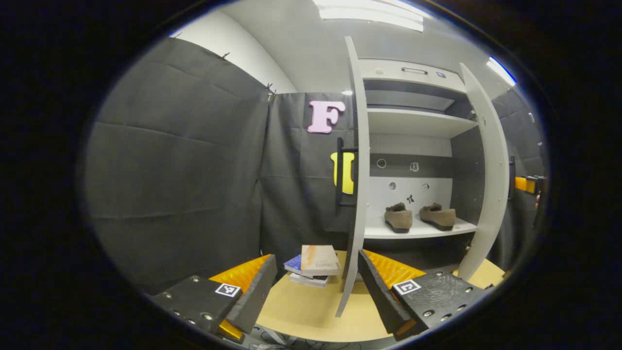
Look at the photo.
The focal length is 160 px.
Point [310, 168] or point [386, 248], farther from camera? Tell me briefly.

That's point [310, 168].

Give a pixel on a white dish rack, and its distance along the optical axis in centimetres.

I'd need a view that shows the white dish rack, and this one doesn't.

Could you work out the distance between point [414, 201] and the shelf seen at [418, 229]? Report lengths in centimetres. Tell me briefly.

It's about 22.4 centimeters.

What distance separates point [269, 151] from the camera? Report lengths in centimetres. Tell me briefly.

Somewhere near 116.8 centimeters.

